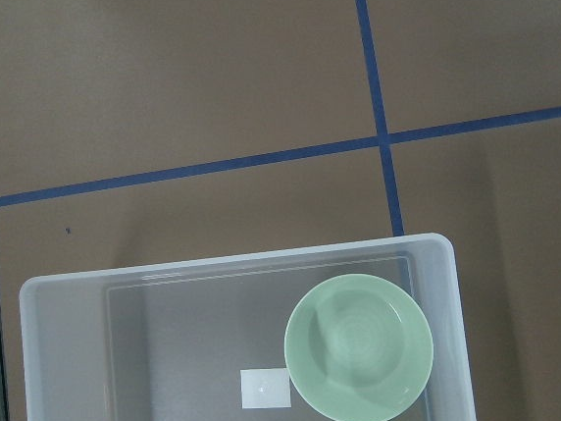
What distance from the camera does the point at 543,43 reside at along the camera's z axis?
0.416m

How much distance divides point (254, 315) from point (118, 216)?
0.166 metres

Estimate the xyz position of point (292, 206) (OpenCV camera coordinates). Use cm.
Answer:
(1.2, -0.4, 43.2)

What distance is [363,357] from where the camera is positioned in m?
0.407

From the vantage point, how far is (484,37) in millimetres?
424

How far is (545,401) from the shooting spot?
386mm

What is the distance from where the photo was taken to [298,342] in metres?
0.405

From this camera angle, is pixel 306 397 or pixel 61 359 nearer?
pixel 306 397

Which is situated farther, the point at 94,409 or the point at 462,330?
the point at 94,409

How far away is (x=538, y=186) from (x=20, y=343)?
1.683ft

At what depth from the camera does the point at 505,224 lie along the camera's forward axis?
0.406 m

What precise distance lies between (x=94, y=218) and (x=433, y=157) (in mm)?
331

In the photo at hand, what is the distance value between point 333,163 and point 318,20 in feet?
0.467

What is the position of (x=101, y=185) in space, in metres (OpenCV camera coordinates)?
(-0.177, -0.024, 0.457)

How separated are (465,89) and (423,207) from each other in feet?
0.384

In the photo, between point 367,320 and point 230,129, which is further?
point 230,129

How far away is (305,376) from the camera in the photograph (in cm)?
39.8

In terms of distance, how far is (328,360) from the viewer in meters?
0.411

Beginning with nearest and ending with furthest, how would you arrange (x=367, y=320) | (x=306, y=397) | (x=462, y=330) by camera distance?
(x=462, y=330) → (x=306, y=397) → (x=367, y=320)

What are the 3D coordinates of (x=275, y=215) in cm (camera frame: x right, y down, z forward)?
(-0.5, 0.5, 43.3)

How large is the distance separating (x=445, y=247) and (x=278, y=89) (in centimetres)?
22.7

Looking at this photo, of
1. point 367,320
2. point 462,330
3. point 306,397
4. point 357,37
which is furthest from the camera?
point 357,37

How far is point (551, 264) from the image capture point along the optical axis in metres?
0.397
